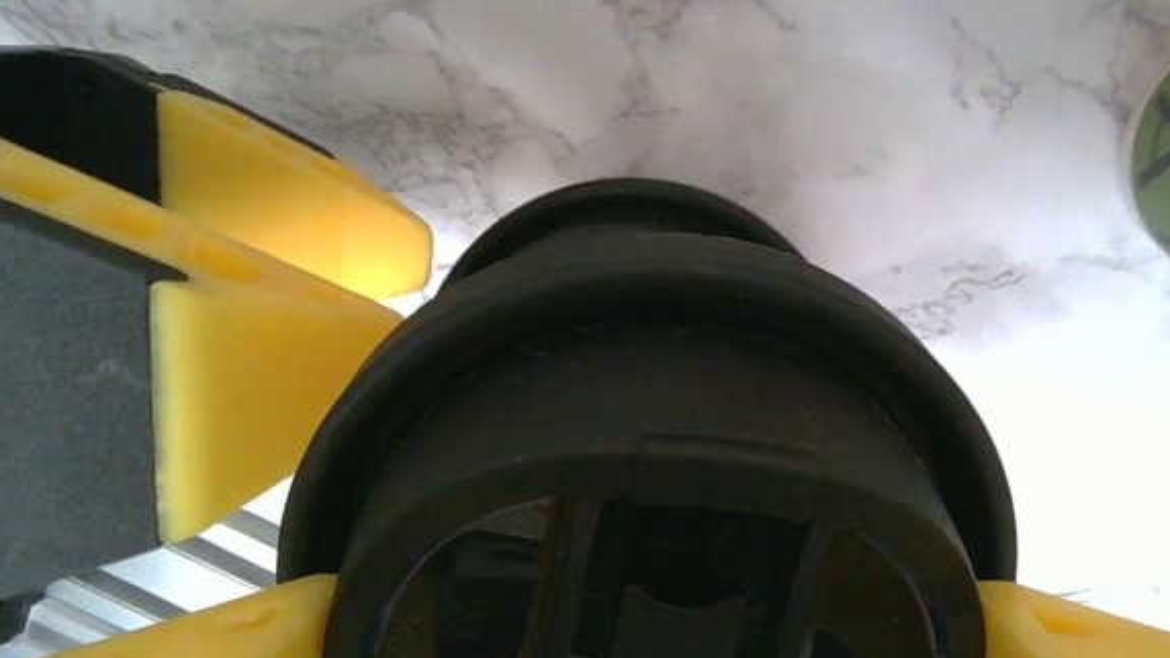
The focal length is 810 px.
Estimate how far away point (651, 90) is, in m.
0.225
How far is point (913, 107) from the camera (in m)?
0.218
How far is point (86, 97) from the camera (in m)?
0.160
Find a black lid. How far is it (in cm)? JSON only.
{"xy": [659, 515], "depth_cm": 7.4}
